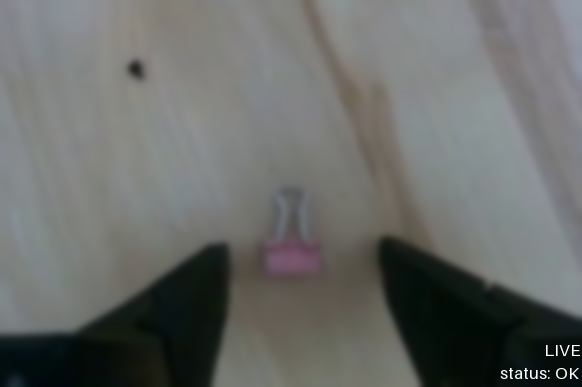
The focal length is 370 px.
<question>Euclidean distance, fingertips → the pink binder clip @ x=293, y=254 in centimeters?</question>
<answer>I estimate 0.8 cm.</answer>
